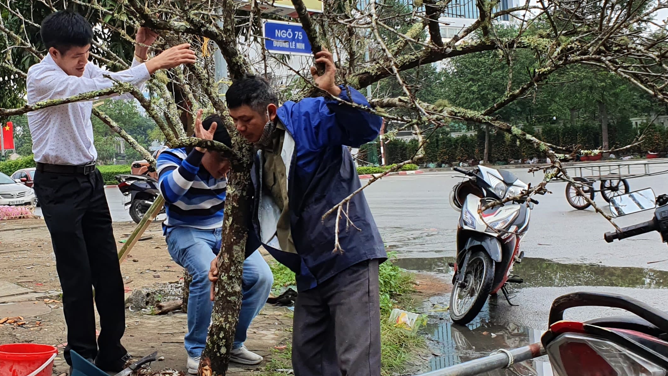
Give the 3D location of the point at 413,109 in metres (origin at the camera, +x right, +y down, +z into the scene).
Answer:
(0.32, -0.32, 3.23)

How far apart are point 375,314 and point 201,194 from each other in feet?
5.47

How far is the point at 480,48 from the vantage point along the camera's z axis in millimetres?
3487

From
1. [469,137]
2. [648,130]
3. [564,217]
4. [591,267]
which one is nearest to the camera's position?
[648,130]

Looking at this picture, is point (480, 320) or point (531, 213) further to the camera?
point (531, 213)

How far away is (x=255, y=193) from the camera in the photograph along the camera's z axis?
3.60 m

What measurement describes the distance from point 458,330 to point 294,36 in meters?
3.04

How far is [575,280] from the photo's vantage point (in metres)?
7.46

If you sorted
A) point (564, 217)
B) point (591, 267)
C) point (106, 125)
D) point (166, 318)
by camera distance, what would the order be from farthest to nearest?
1. point (564, 217)
2. point (591, 267)
3. point (166, 318)
4. point (106, 125)

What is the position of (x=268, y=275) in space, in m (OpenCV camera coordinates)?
(-0.37, 0.49, 4.51)

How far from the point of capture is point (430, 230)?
11851 millimetres

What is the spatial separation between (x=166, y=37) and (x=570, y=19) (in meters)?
1.90

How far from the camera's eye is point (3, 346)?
3636 mm

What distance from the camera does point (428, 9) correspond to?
11.0ft

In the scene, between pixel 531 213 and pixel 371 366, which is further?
pixel 531 213

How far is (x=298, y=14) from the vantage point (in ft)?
10.2

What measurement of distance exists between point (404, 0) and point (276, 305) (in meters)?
13.2

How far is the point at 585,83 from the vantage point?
32.6 meters

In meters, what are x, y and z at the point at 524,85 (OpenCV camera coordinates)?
(0.78, -0.42, 3.30)

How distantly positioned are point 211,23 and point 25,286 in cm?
492

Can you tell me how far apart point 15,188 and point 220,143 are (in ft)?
60.3

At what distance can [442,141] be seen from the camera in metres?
38.4
